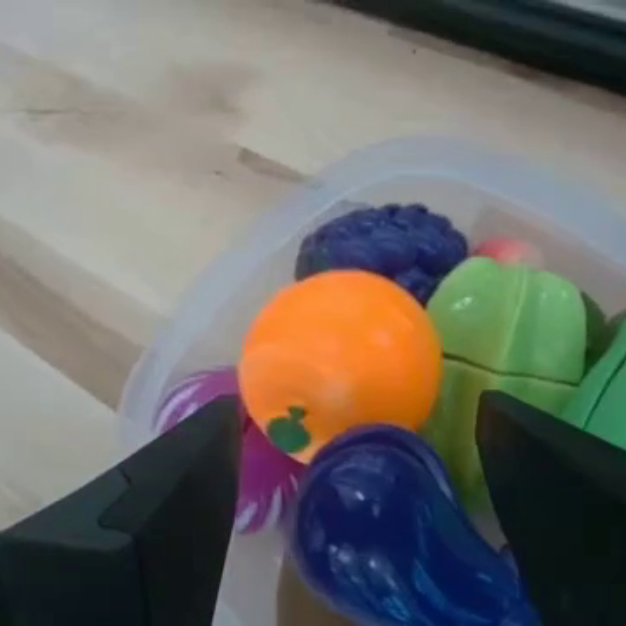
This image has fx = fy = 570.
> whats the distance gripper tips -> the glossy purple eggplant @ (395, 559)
0.031 metres
